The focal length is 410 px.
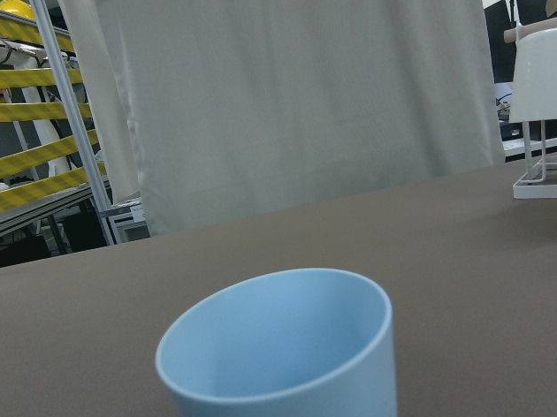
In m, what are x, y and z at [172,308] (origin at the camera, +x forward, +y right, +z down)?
(0.367, -0.094, 0.090)

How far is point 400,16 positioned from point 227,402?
3.778ft

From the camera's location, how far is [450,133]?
1.119 metres

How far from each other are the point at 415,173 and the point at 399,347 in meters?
0.985

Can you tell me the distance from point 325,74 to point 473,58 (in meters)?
0.385

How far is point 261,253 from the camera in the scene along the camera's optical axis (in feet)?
1.501

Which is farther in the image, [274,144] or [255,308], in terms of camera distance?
[274,144]

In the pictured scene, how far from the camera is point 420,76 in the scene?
3.601 feet

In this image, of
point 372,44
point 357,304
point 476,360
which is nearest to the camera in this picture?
point 357,304

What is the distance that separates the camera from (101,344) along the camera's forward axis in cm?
32.9

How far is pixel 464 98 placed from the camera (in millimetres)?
1096

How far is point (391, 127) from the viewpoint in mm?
1139

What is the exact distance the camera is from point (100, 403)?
0.252m

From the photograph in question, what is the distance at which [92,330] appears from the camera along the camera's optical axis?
35.9 centimetres

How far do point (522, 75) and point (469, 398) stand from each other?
341mm

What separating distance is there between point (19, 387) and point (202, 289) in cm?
16.1

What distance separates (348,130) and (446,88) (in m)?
0.275

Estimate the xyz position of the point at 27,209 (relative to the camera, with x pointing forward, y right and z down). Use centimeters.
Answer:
(178.9, -109.3, 0.6)

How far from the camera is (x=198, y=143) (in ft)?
3.875

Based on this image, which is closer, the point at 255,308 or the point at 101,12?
the point at 255,308

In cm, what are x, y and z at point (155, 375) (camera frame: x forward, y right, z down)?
(27.0, -8.1, 11.0)

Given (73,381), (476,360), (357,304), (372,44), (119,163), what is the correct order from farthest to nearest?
(119,163) > (372,44) > (73,381) > (476,360) > (357,304)

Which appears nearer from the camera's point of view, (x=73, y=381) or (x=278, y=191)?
(x=73, y=381)
